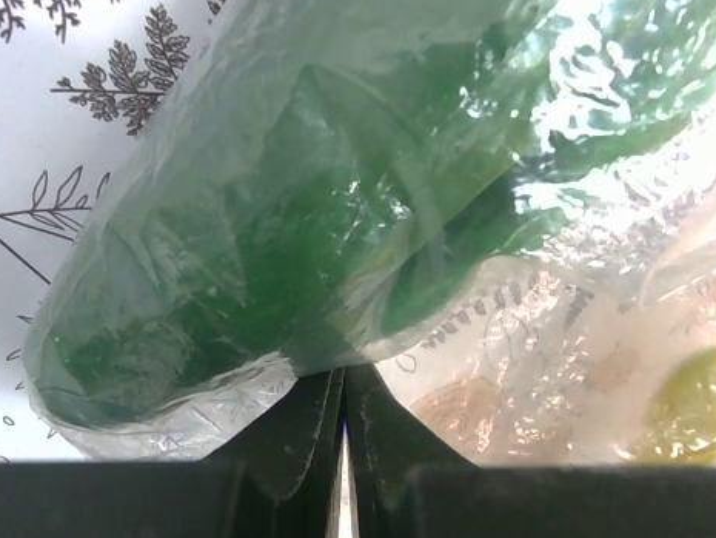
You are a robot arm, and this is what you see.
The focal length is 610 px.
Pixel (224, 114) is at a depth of 3.6 inches.
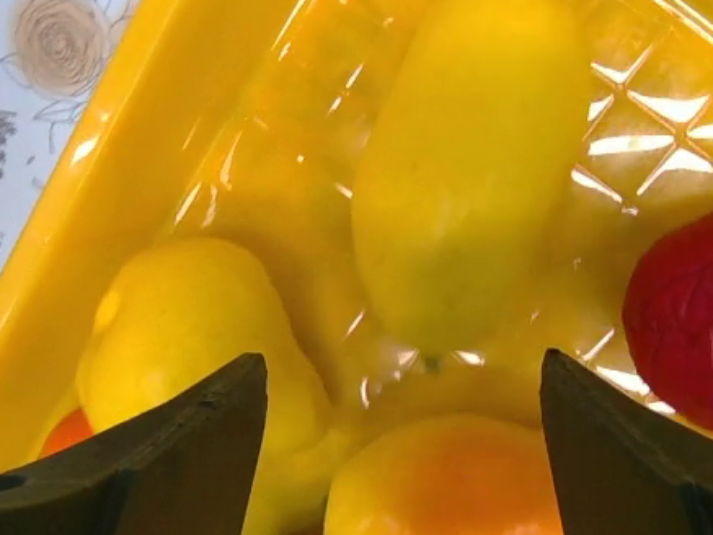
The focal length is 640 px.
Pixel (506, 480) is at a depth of 7.8 inches.
